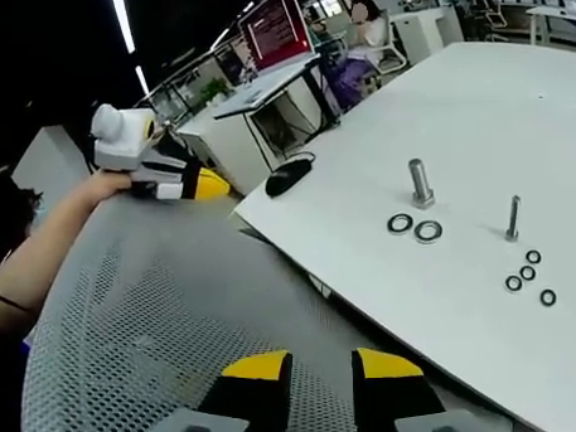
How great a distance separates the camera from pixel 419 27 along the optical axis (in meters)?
2.46

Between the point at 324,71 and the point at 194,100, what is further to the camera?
the point at 194,100

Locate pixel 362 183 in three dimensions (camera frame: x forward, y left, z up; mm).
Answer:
(438, -126, 57)

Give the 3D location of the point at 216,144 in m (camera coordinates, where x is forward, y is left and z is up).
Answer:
(2.286, 0.651, 0.652)

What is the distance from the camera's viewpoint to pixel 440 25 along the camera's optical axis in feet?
8.78

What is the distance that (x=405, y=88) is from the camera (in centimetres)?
65.8

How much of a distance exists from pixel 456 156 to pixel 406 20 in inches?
138.29

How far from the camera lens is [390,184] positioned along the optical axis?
1.309 feet

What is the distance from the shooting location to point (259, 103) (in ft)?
2.00

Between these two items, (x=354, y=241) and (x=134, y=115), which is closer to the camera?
(x=134, y=115)

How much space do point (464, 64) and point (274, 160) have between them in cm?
203.2

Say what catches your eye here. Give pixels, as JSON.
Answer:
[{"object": "chair", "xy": [154, 349]}]

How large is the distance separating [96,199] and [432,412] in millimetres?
367

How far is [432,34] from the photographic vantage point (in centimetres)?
255.4

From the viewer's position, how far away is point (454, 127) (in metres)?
0.42

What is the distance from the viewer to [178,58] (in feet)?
13.26

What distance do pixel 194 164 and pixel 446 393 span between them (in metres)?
0.39

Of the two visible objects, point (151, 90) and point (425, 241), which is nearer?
point (425, 241)
